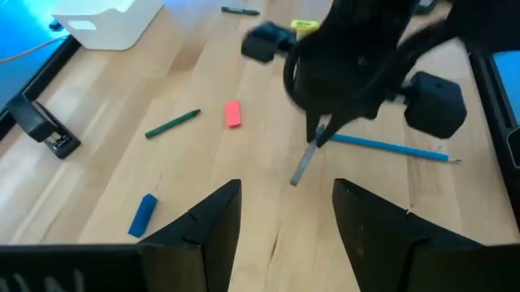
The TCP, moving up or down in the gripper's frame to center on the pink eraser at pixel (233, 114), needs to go 3 cm down.
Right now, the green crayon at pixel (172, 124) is 32 cm from the gripper tips.
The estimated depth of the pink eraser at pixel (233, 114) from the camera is 38 cm.
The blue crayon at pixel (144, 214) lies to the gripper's left.
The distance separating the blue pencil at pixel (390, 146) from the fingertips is 26 cm.
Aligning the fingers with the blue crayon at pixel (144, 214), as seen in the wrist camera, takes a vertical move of 12 cm down.
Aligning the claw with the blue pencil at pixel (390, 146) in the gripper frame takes 14 cm right and 5 cm down.
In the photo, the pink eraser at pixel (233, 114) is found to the left of the gripper.
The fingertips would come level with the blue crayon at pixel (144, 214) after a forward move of 17 cm.
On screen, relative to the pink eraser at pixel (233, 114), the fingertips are lower.
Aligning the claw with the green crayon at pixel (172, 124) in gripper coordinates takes 14 cm left and 4 cm down.
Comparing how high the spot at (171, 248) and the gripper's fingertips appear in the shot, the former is lower.
